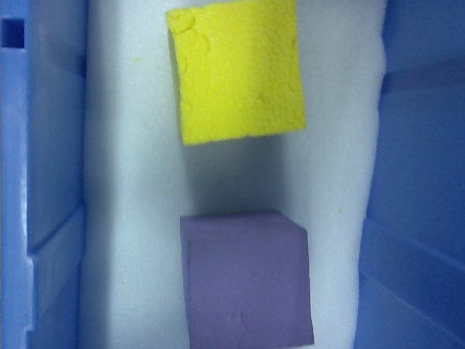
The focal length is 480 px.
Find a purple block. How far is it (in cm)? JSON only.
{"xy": [247, 282], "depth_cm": 23.5}
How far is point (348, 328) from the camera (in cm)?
29.8
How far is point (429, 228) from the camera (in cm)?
22.8
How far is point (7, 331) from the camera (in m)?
0.190
